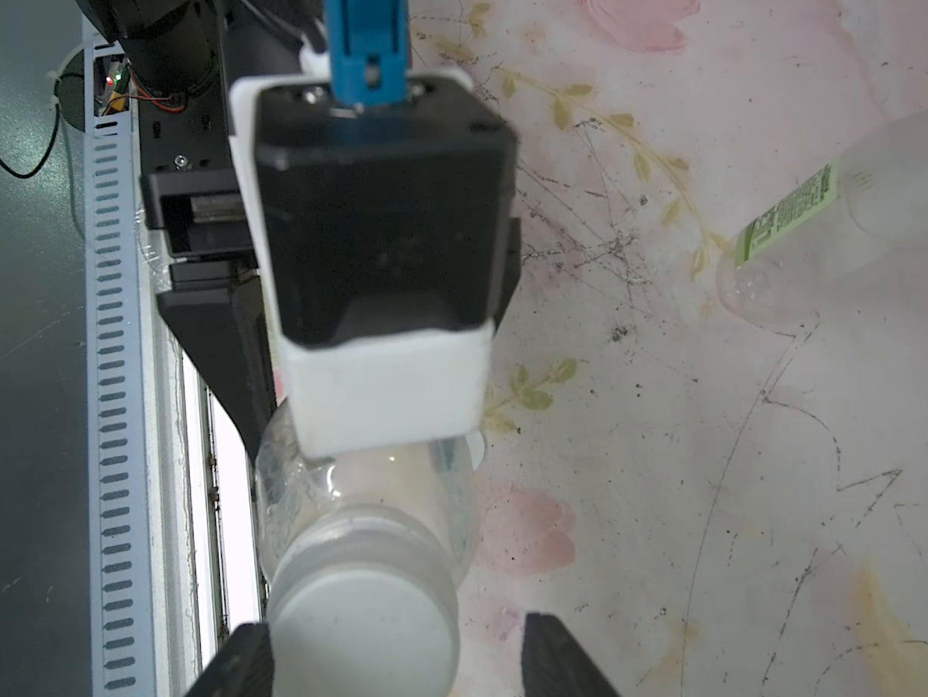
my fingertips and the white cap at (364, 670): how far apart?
8 millimetres
